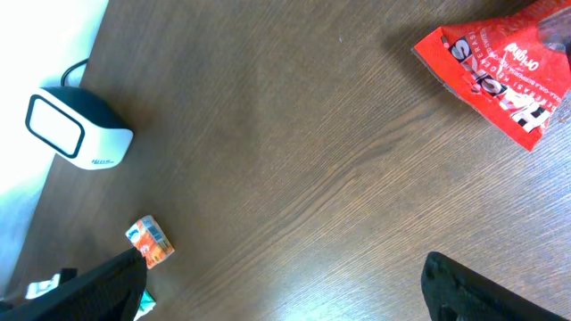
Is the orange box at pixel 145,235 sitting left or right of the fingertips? Left
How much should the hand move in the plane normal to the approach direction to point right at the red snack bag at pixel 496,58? Right: 15.4 centimeters, up: 5.2 centimeters
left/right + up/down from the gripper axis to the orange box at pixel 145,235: Left: 22.0 centimeters, down: 23.0 centimeters
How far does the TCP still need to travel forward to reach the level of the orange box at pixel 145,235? 29.4 centimeters
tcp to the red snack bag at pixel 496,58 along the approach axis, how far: 14.9 centimeters
